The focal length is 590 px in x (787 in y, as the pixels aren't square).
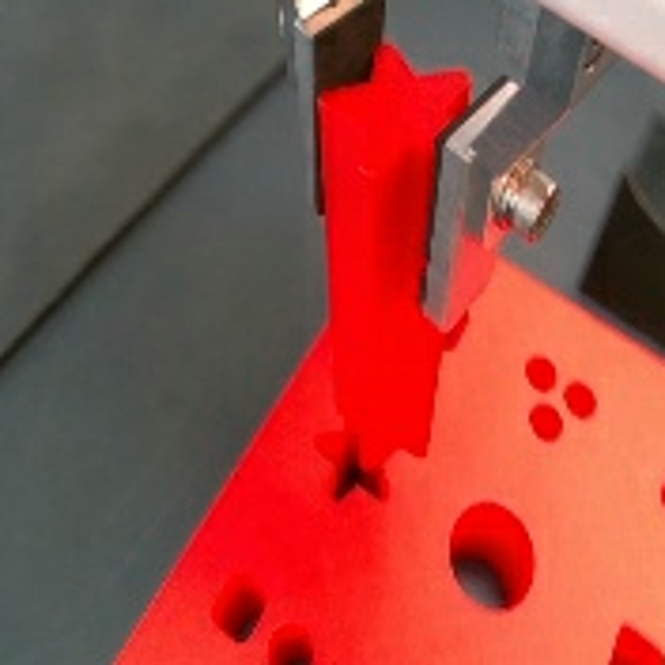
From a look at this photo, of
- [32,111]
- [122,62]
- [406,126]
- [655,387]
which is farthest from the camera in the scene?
[122,62]

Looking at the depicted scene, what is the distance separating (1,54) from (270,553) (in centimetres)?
26.0

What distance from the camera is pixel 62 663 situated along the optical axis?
27.4 centimetres

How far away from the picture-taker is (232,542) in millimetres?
247

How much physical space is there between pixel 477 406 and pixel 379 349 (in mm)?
130

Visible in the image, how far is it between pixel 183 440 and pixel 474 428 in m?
0.16

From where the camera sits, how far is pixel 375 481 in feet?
0.93

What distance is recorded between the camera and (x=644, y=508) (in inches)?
9.82

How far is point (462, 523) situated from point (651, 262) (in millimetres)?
161

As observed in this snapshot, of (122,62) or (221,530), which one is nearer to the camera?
(221,530)

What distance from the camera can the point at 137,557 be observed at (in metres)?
0.30

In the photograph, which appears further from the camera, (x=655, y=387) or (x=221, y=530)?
(x=655, y=387)

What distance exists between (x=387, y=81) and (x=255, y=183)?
11.17 inches

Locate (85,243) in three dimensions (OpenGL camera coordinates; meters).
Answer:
(-0.151, 0.041, -0.368)

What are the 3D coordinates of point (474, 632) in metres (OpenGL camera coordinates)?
(0.056, -0.089, -0.229)

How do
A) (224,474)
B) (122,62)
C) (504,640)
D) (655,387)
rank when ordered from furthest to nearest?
1. (122,62)
2. (224,474)
3. (655,387)
4. (504,640)

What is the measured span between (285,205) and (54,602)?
0.22 metres

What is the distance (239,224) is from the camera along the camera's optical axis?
0.39 meters

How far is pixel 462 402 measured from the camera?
274mm

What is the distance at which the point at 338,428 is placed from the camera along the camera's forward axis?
10.56 inches

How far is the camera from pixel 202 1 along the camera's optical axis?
41.1 cm

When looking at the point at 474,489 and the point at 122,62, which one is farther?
the point at 122,62

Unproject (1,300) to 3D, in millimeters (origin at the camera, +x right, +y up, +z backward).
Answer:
(-187, 13, -340)
